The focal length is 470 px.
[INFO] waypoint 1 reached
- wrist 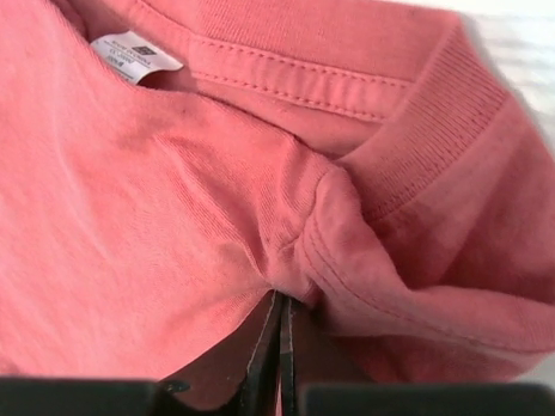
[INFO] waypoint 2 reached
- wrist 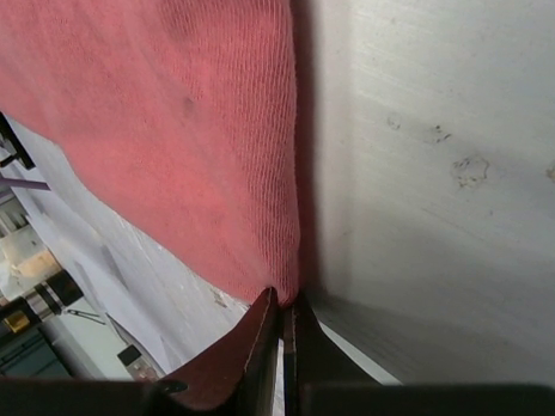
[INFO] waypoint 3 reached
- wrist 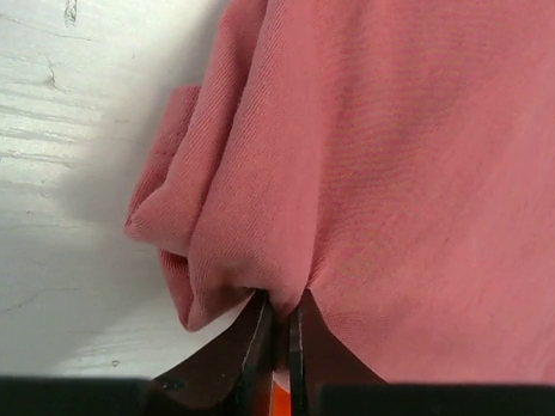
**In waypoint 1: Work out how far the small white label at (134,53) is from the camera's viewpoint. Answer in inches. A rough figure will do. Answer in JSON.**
{"answer_in": 6}

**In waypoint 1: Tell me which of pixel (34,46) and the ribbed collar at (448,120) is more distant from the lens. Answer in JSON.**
{"answer": "pixel (34,46)"}

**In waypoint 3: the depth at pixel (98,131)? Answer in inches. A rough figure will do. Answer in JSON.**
{"answer_in": 5}

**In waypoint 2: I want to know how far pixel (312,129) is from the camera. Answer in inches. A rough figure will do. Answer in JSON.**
{"answer_in": 4}

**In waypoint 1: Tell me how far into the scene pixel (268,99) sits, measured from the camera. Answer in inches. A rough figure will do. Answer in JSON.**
{"answer_in": 5}

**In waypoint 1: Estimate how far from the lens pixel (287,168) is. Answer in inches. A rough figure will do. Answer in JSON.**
{"answer_in": 5}

